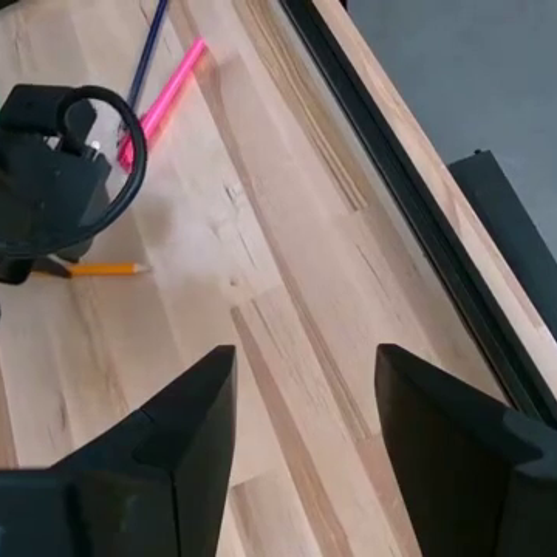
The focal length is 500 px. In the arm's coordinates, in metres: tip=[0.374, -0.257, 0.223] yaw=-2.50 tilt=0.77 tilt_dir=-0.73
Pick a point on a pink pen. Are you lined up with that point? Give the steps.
Pink pen: pixel (160, 107)
Where the gripper would land, going straight down: (347, 444)
Gap right in the image ~ -0.141 m
Gap up in the image ~ 0.274 m
Image right, in the arm's axes = (cos(yaw), sin(yaw)) = (cos(-2.50), sin(-2.50)) = (-0.801, -0.598)
Image up, in the arm's axes = (-sin(yaw), cos(yaw)) = (0.598, -0.801)
Move = gap right * image right + gap up * image up = -0.141 * (-0.801, -0.598) + 0.274 * (0.598, -0.801) = (0.277, -0.135) m
Goal = tip + move = (0.374, -0.257) + (0.277, -0.135) = (0.651, -0.392) m
Distance to move = sqrt(0.277**2 + (-0.135)**2) = 0.308 m
Lined up (within 0.02 m)? 0.308 >= 0.02, so no
